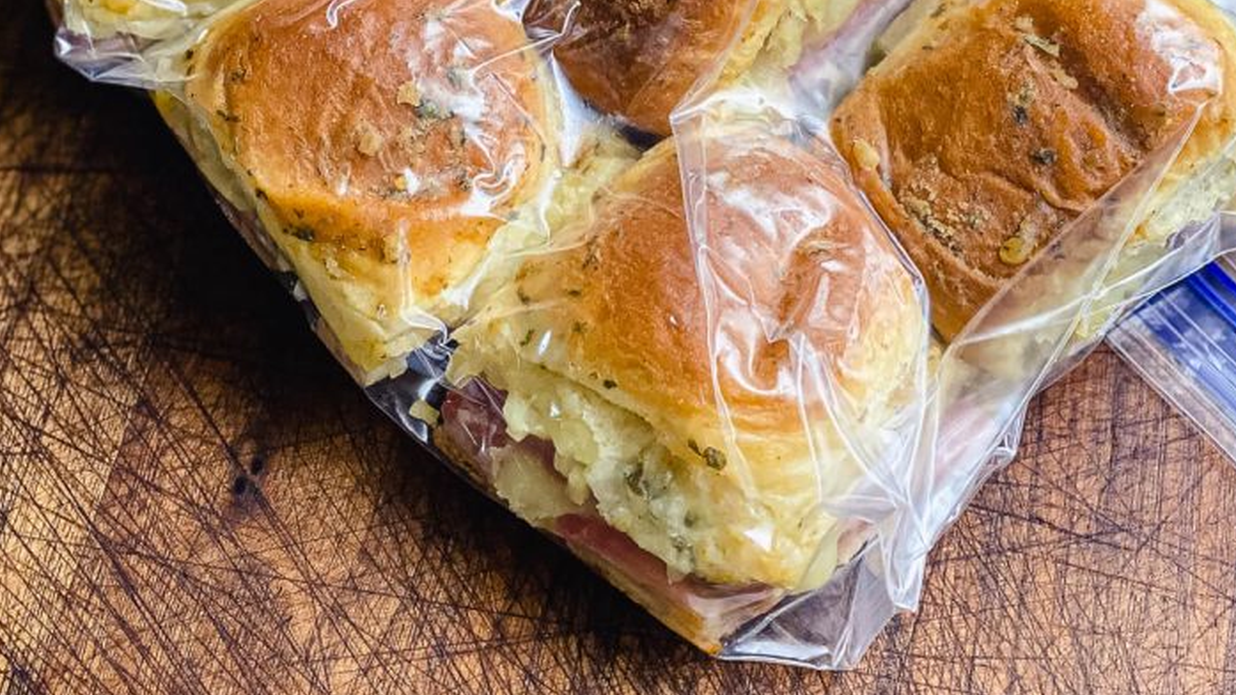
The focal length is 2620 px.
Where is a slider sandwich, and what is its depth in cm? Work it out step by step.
Location: (699, 378)
Endpoints: (573, 545), (848, 183)
Size in pixels = sqrt((848 - 573)^2 + (545 - 183)^2) = 455 px
Actual size ≈ 6.4 cm
Depth = focal length * actual size / size in pixels = 2620 * 6.4 / 455 = 36.9 cm
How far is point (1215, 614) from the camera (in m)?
0.398
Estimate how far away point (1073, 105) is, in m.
0.383
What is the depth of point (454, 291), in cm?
37.9
